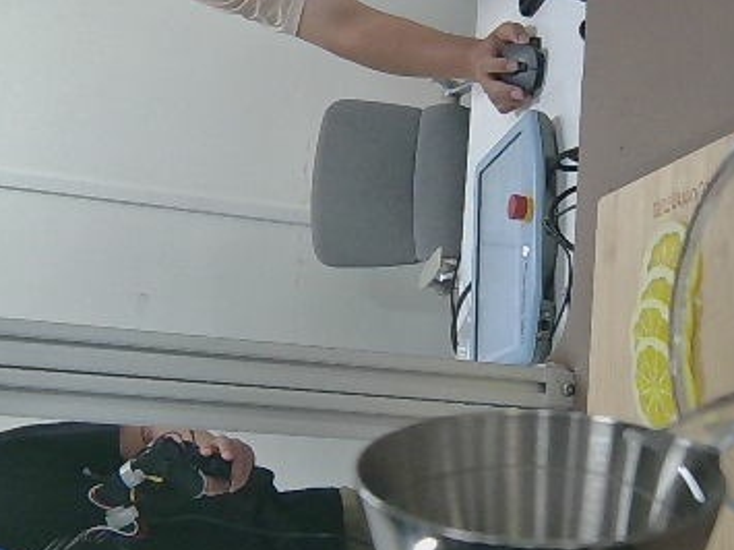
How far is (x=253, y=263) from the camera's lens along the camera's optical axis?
266.5 cm

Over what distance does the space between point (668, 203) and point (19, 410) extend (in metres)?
0.42

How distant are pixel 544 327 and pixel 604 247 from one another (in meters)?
0.40

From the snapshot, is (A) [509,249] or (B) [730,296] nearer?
(B) [730,296]

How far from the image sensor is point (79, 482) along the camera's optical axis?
1702mm

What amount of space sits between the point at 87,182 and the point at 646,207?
2229 mm

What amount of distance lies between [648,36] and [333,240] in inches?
66.84

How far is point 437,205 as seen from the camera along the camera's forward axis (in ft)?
7.49

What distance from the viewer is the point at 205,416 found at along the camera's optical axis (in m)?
0.64

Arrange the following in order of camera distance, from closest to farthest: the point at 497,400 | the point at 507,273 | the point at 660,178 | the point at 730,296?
the point at 730,296 → the point at 660,178 → the point at 497,400 → the point at 507,273

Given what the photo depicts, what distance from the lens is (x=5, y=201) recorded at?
2571mm

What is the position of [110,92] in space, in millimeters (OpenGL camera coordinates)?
(-681, 489, -2664)

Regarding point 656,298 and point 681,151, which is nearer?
point 656,298

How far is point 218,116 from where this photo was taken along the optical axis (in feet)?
8.88

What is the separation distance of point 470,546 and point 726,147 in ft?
1.31

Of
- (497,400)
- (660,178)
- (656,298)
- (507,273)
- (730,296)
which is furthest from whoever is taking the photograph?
(507,273)

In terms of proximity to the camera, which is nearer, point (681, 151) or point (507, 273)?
point (681, 151)

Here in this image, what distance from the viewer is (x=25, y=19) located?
8.698ft

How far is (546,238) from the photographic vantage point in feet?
3.40

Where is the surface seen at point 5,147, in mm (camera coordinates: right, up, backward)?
(-928, 327, -2589)

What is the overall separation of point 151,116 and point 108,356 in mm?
2131

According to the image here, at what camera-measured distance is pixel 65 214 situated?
8.510 ft

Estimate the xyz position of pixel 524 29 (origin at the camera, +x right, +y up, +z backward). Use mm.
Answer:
(201, 314, -1228)
